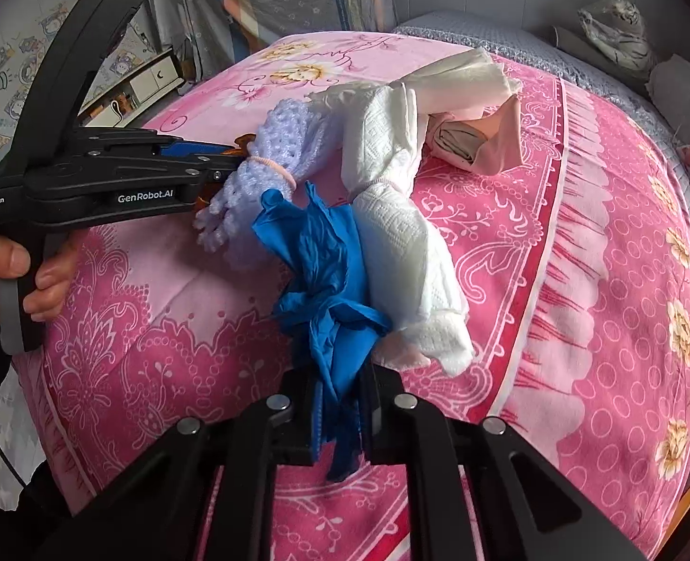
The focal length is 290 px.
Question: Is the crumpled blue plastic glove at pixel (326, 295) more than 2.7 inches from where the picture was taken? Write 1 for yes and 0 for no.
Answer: 1

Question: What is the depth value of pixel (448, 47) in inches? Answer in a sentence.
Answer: The camera is 12.4 inches from pixel (448, 47).

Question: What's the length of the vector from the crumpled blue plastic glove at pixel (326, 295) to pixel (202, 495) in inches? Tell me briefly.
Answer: Straight line: 3.0 inches.

